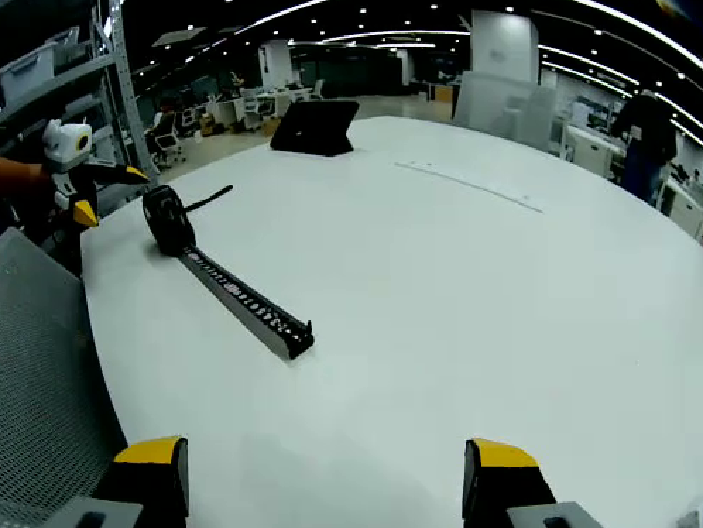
Question: How far apart, point to point, are the blade @ [246, 308] and the spot at pixel [83, 291]?
A. 0.14 metres
B. 0.21 metres
C. 0.09 metres
D. 0.32 metres
Answer: D

Question: I'd like the distance from the camera to the blade @ [246, 308].
A. 0.24 metres
B. 0.13 metres
Answer: A

Question: Estimate depth: the spot at pixel [314, 477].
A. 0.71 metres
B. 0.24 metres
C. 0.14 metres
D. 0.42 metres
Answer: C

Question: How do the spot at pixel [417, 417] and the spot at pixel [151, 314] compare, which is closer to the camera?
A. the spot at pixel [151, 314]
B. the spot at pixel [417, 417]
Answer: B

Question: I need to know which is nearer the camera, the spot at pixel [556, 124] or the spot at pixel [205, 295].
A. the spot at pixel [205, 295]
B. the spot at pixel [556, 124]
Answer: A

Question: Estimate the distance between the camera and the spot at pixel [431, 302].
A. 1.08 metres
B. 0.26 metres
C. 0.53 metres
D. 2.20 metres
Answer: B

Question: depth from camera for the spot at pixel [83, 291]
A. 0.20 metres
B. 0.31 metres
Answer: B

